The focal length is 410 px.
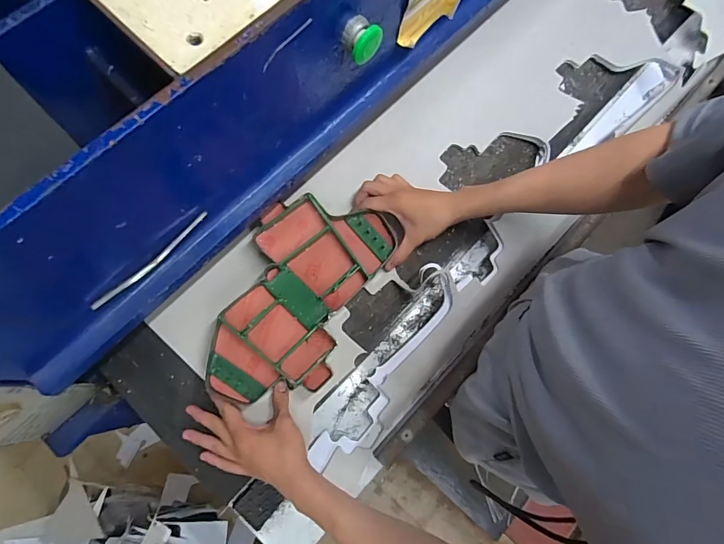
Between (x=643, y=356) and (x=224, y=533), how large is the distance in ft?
2.900

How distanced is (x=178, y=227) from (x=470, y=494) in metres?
1.266

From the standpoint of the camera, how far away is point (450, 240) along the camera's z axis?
2.012 ft

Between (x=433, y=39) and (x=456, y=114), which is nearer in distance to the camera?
(x=433, y=39)

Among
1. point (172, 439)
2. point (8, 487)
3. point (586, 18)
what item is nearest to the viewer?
point (172, 439)

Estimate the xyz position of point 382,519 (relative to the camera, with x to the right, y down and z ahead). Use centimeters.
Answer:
(2.2, 25.9, 42.6)

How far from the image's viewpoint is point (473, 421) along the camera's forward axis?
1.695 ft

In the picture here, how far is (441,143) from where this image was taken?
64.3 cm

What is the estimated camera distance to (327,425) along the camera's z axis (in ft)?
1.864

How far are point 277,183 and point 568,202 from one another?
0.351 metres

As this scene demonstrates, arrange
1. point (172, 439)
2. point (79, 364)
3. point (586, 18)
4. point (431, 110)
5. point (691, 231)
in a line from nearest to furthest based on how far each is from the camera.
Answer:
1. point (691, 231)
2. point (79, 364)
3. point (172, 439)
4. point (431, 110)
5. point (586, 18)

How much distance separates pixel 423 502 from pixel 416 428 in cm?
110.8

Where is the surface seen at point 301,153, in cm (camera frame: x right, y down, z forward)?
(-7.6, -14.8, 50.6)

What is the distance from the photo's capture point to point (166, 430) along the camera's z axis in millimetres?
541

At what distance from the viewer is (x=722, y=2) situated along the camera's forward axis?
30.35 inches

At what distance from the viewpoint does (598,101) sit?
2.210 ft

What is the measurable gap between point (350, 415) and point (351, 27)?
1.559 ft

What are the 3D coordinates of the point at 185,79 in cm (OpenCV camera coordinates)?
(-13.0, -14.1, 29.9)

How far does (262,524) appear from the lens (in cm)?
53.5

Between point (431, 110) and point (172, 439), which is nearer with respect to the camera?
point (172, 439)

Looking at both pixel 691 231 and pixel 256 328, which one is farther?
pixel 256 328

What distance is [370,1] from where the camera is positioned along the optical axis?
40.2cm

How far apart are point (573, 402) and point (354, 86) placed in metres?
0.416
